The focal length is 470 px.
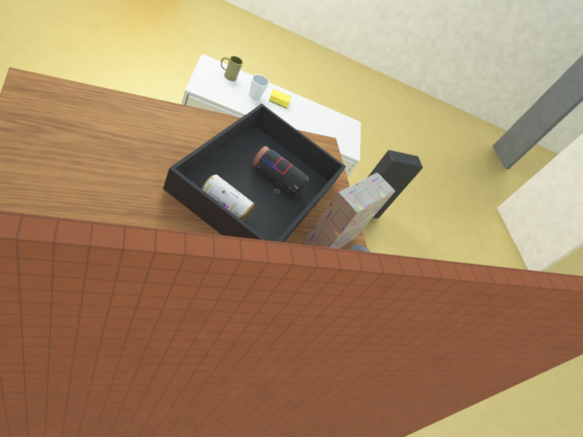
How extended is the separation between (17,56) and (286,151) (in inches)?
73.83

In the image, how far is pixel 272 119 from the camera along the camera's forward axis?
133.7 cm

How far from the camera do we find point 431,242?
9.308 ft

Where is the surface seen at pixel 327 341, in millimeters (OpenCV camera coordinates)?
(39, 134, 513)

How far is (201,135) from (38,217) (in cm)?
99.1

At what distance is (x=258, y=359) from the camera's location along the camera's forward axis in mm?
527

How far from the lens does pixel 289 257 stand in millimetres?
372

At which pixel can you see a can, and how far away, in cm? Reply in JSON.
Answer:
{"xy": [228, 197], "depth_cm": 108.7}

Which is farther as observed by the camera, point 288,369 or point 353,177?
point 353,177

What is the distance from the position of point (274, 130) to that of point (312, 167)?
154 mm

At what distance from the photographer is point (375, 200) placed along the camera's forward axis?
1.061 m

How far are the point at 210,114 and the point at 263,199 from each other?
31.8cm

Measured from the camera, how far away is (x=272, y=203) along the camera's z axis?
121.8cm

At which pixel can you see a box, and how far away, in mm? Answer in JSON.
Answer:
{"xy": [350, 213], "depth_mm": 1026}

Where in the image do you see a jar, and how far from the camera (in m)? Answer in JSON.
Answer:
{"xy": [280, 171], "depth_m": 1.222}

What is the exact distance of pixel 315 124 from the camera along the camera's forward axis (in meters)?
2.334

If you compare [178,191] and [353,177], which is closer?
[178,191]

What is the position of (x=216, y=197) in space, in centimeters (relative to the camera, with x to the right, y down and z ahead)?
(-17.3, -4.8, 108.8)

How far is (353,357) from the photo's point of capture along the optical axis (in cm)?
57.0

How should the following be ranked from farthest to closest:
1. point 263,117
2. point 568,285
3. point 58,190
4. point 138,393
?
1. point 263,117
2. point 58,190
3. point 138,393
4. point 568,285
